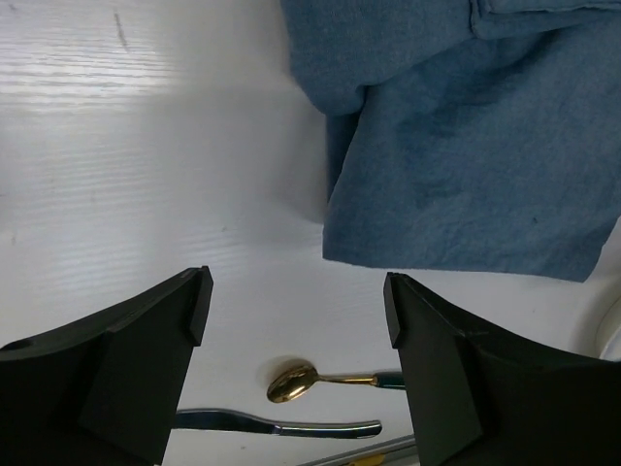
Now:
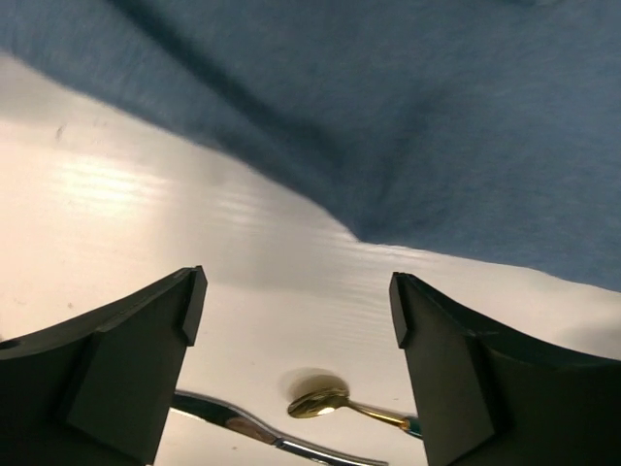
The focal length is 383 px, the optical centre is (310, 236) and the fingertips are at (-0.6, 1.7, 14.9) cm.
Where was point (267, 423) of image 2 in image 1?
[259, 416]
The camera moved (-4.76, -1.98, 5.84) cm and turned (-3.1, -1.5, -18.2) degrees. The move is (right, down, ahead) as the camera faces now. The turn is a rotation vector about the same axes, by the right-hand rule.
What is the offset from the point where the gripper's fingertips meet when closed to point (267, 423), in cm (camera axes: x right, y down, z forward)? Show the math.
In image 1: (259, 416)
Lens distortion: small
Without the rotation = (259, 416) rotated by (3.1, 1.5, 18.2) degrees = (221, 368)
Parallax in y = 368 - 423 = -55 px
Pixels from centre = 368 - 236 = 132 px
Depth = (focal length * move down - pixels from centre * move ahead) / parallax = (383 * (-1.98) - 132 * 5.84) / (-55) = (-758.34 - 770.88) / (-55) = -1529.22 / (-55) = 27.8 cm
Right of the camera = (x - centre x) * depth / focal length = (267 - 310) * 27.8 / 383 = -3.1 cm
Down from the camera = (y - centre y) * depth / focal length = (423 - 236) * 27.8 / 383 = 13.6 cm
Offset = (right, down, depth) - fingertips = (-3.1, 13.6, 27.8) - (-0.6, 1.7, 14.9) = (-2.5, 11.9, 12.9) cm
If I closed now, would that point be between the fingertips? no
